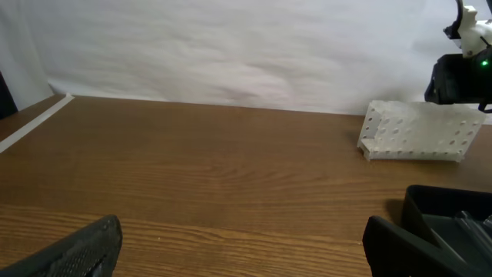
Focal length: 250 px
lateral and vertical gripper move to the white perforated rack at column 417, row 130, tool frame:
28.1 cm to the right, then 10.1 cm down
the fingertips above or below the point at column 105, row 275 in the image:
above
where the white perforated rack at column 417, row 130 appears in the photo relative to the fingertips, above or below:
above
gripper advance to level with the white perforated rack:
33.1 cm
